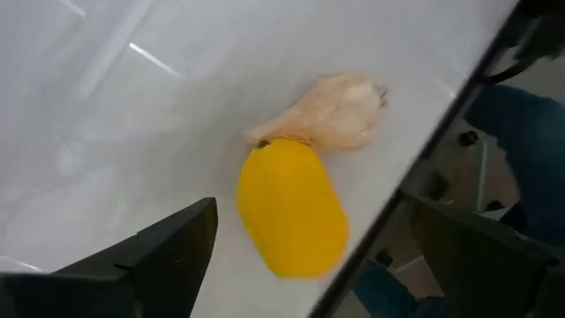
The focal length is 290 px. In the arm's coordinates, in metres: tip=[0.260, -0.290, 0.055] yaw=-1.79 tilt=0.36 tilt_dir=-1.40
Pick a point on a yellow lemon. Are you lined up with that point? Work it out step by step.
Yellow lemon: pixel (291, 212)
Spot straight below the gripper: (289, 192)
Gap right in the image: about 0.001 m
Gap up in the image: about -0.009 m
Image right, in the arm's axes = (cos(yaw), sin(yaw)) = (cos(-1.79), sin(-1.79)) = (-0.217, -0.976)
Image up, in the arm's axes = (-sin(yaw), cos(yaw)) = (0.976, -0.217)
Move = gap right * image right + gap up * image up = 0.001 * (-0.217, -0.976) + (-0.009) * (0.976, -0.217) = (-0.009, 0.001) m
Target = tip + move = (0.260, -0.290) + (-0.009, 0.001) = (0.251, -0.289) m
Length of the move = sqrt((-0.009)^2 + 0.001^2) = 0.009 m
Lined up (within 0.02 m)? 0.009 < 0.02, so yes
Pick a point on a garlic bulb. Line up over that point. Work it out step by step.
Garlic bulb: pixel (330, 122)
Spot straight below the gripper: (289, 192)
Gap right in the image: about 0.023 m
Gap up in the image: about 0.032 m
Image right, in the arm's axes = (cos(yaw), sin(yaw)) = (cos(-1.79), sin(-1.79)) = (-0.217, -0.976)
Image up, in the arm's axes = (-sin(yaw), cos(yaw)) = (0.976, -0.217)
Move = gap right * image right + gap up * image up = 0.023 * (-0.217, -0.976) + 0.032 * (0.976, -0.217) = (0.026, -0.029) m
Target = tip + move = (0.260, -0.290) + (0.026, -0.029) = (0.286, -0.319) m
Length of the move = sqrt(0.026^2 + (-0.029)^2) = 0.039 m
Lined up before moving (within 0.02 m)? 0.039 >= 0.02, so no
